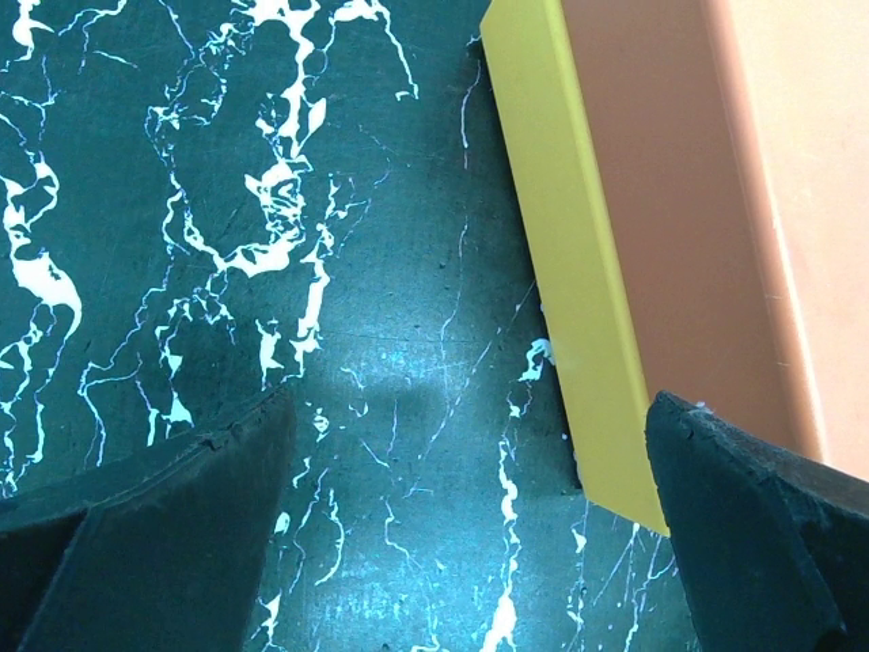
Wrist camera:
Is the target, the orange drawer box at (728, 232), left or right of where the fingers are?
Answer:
Right
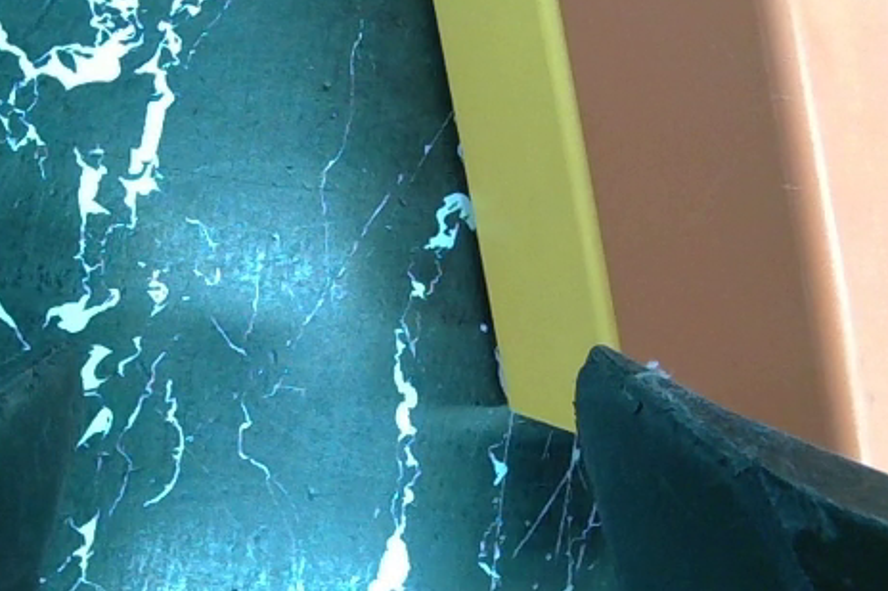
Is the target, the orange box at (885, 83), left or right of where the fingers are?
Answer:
Right
